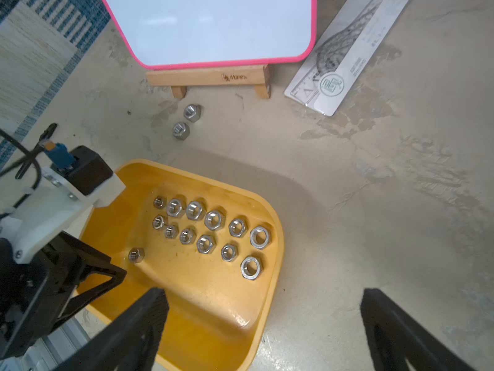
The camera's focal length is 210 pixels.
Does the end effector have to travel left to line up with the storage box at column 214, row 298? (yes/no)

yes

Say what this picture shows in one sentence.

It shows a yellow bin of metal nuts on a grey surface, with a robot gripper at its left side and a small whiteboard behind it.

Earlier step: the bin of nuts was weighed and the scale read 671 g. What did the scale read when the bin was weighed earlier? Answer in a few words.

It read 671 g.

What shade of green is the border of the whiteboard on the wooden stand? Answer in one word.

Pink

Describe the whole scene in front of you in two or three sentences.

A yellow bin holding a number of metal nuts sits on a grey, worn-looking surface, with two more nuts lying outside it. Another robot gripper reaches in from the left over the bin, and your own dark gripper fingers show at the bottom. At the top are a small whiteboard on a wooden stand and a flat package with a printed drawing on it.

